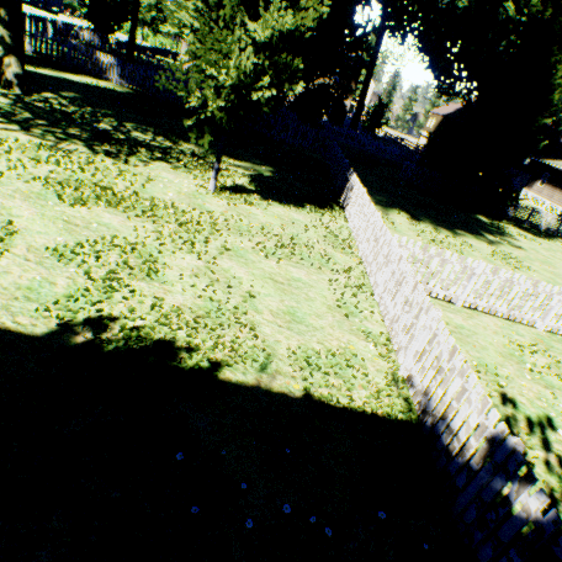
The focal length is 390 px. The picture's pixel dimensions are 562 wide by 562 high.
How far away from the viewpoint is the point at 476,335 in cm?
869

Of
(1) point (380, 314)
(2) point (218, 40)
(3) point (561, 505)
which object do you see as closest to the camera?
(3) point (561, 505)

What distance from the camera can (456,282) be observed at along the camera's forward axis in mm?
9542

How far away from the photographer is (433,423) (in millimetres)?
5145

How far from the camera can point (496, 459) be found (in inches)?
152

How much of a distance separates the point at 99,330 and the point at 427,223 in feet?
50.0

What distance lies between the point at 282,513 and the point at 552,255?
22078 mm

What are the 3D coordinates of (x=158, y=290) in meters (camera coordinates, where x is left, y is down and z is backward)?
(1.98, 0.16, -6.63)

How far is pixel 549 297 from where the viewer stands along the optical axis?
963 cm

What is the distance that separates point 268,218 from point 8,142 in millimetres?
6515

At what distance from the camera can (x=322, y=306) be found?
7.78 metres

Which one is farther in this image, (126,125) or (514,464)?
(126,125)

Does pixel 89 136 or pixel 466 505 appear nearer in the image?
pixel 466 505

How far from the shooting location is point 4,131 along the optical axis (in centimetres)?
1145

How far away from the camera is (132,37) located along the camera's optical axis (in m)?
29.9

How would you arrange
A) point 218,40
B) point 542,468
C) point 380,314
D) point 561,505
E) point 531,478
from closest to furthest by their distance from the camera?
point 531,478
point 561,505
point 542,468
point 380,314
point 218,40

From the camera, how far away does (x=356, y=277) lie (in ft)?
30.9

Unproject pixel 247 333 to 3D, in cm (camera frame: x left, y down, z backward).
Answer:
(51, 83, -626)

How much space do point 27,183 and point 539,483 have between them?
34.9ft

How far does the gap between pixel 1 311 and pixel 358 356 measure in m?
5.09

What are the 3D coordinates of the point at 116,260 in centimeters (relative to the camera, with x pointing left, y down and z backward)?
(277, -34, -696)

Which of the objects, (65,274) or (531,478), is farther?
(65,274)

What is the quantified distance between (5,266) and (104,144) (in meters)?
8.53
